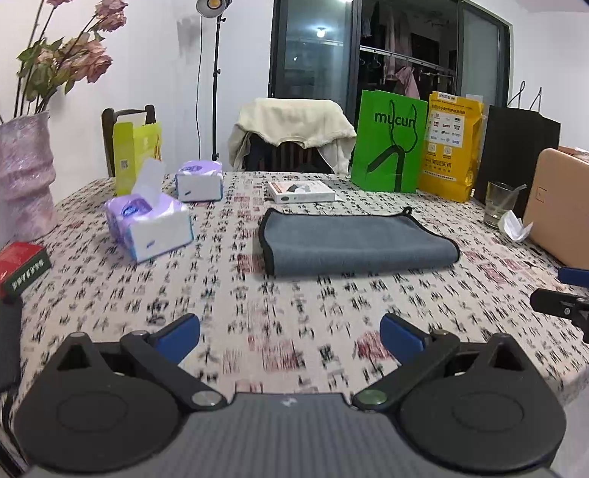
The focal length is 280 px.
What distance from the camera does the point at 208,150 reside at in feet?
5.768

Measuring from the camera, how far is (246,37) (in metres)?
1.588

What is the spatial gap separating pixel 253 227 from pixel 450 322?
337 millimetres

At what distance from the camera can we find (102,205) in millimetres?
542

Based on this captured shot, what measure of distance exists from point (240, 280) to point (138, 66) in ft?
3.832

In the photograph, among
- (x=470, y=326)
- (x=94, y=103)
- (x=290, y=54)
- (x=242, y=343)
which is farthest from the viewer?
(x=290, y=54)

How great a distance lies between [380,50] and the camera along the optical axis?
251.9 centimetres

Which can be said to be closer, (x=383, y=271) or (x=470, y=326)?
(x=470, y=326)

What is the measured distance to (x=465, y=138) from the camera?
65.5cm

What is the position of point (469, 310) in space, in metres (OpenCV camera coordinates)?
(0.220, 0.089, 0.299)

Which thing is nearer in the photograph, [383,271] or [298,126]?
[383,271]

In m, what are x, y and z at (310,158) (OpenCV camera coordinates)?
(0.090, -0.453, 1.544)

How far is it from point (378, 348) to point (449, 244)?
23.3 centimetres

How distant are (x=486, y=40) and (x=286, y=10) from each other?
198.8 centimetres

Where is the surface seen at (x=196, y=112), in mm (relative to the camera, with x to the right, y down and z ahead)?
(-624, -816, 1617)

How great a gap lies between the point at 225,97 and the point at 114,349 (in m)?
1.934

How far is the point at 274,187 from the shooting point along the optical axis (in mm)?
623

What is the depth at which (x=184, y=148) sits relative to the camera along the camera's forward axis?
1641 millimetres

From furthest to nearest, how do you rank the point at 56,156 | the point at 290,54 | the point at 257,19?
the point at 290,54, the point at 257,19, the point at 56,156

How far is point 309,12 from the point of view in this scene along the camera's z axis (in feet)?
5.564

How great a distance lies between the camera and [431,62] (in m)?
2.921

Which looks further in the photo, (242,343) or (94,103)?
(94,103)

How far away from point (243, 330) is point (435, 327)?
0.207m
